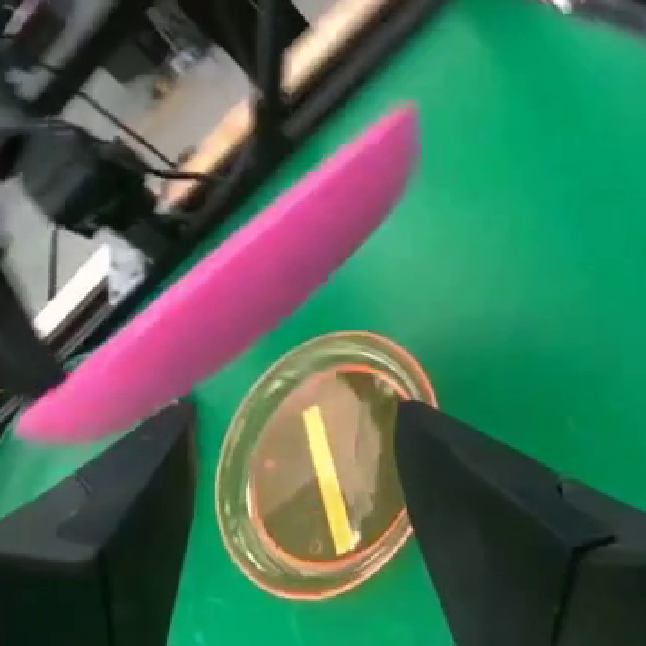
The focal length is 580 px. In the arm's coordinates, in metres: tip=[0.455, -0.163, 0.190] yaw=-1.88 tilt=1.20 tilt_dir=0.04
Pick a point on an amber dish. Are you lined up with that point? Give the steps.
Amber dish: at (323, 469)
Going straight down, the gripper lands at: (613, 622)
Error right in the picture ≈ -0.119 m
Error up in the picture ≈ 0.102 m
Picture right, in the arm's axes = (cos(yaw), sin(yaw)) = (cos(-1.88), sin(-1.88)) = (-0.304, -0.953)
Picture up, in the arm's axes = (-sin(yaw), cos(yaw)) = (0.953, -0.304)
Move = error right × picture right + error up × picture up = -0.119 × (-0.304, -0.953) + 0.102 × (0.953, -0.304) = (0.133, 0.082) m
Goal = tip + move = (0.455, -0.163) + (0.133, 0.082) = (0.588, -0.081) m
Length of the move = √(0.133² + 0.082²) = 0.156 m
Lined up (within 0.02 m)? 0.156 ≥ 0.02, so no
